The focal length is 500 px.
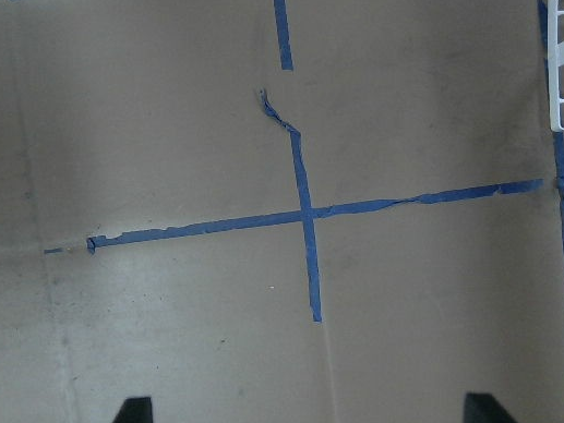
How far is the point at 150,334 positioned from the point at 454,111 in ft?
1.152

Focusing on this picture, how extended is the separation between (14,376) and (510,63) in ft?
1.801

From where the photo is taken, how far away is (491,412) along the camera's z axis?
13.1 cm

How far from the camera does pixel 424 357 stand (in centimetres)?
47.6

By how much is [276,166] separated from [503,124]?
0.694 ft

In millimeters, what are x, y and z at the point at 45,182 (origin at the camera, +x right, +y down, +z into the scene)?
(-221, -27, 467)

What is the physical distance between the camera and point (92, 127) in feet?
1.527

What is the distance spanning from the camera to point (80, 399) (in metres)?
0.475

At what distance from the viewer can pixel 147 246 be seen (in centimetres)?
47.0

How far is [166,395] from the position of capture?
0.476 m

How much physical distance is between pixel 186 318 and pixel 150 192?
0.124 meters

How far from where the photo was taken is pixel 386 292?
0.474 metres

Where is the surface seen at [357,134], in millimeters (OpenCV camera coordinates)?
(69, -71, 468)

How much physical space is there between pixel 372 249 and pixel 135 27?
29.9cm

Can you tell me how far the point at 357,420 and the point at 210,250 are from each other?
0.214 metres

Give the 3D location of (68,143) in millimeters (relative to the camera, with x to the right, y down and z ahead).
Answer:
(-199, -63, 466)

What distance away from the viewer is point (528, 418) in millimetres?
479

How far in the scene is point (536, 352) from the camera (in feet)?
1.565
